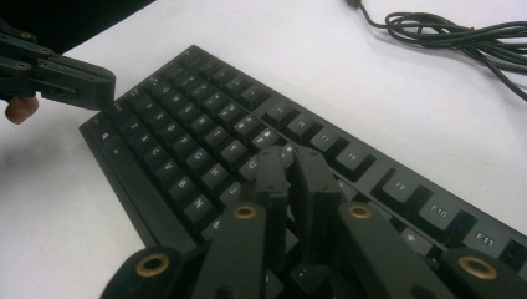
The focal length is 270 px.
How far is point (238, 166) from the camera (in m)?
0.164
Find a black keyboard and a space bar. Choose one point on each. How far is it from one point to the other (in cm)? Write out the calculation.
Black keyboard: at (177, 140), depth: about 18.7 cm
Space bar: at (165, 227), depth: about 15.1 cm
Gap in the image plane: about 5.0 cm
Depth gap = 18.7 - 15.1 = 3.6 cm
Total distance = sqrt(gap in the image plane^2 + depth gap^2) = sqrt(5.0^2 + 3.6^2) = 6.2 cm
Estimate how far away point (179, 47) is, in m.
0.298
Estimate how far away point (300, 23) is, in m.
0.277
